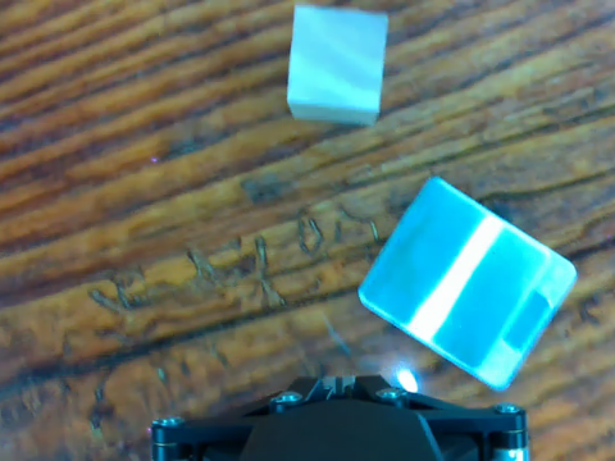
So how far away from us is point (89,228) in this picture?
about 17.1 inches
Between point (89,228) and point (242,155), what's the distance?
about 4.9 inches
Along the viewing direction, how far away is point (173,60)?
about 16.8 inches
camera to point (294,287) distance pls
about 16.9 inches
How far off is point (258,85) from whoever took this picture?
about 16.7 inches
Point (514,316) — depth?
about 16.1 inches
